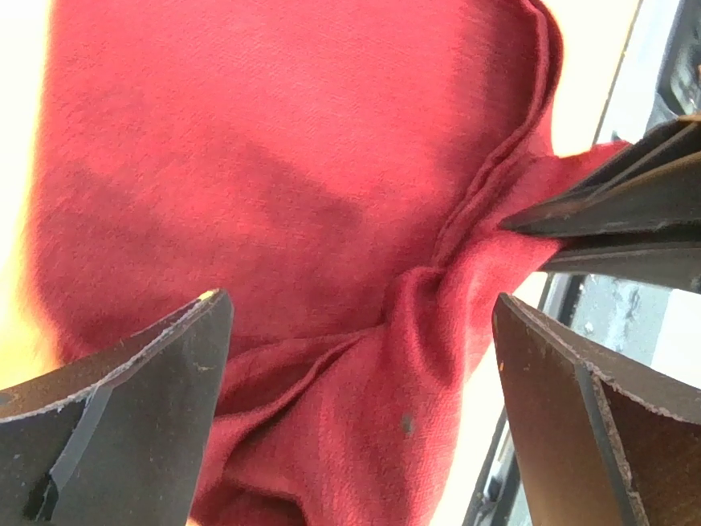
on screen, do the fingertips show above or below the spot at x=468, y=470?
Above.
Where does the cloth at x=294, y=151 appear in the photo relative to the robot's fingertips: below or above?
Above.
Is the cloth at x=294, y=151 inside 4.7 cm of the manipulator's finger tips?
No.
